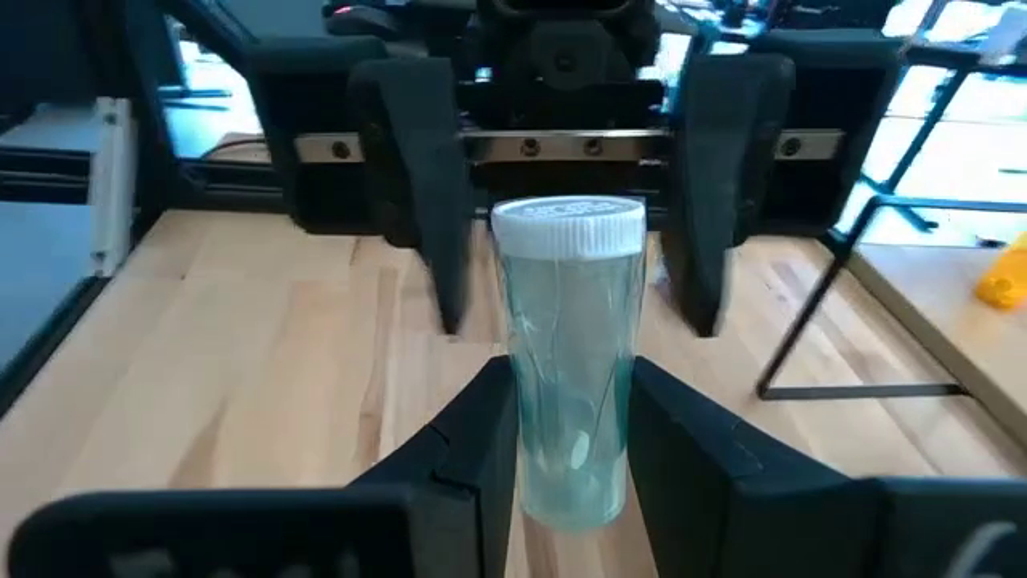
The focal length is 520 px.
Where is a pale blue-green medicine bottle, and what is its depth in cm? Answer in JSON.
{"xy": [565, 345], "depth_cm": 9.3}
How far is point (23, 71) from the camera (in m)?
2.347
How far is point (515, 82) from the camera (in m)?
0.160
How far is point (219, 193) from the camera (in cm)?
51.0
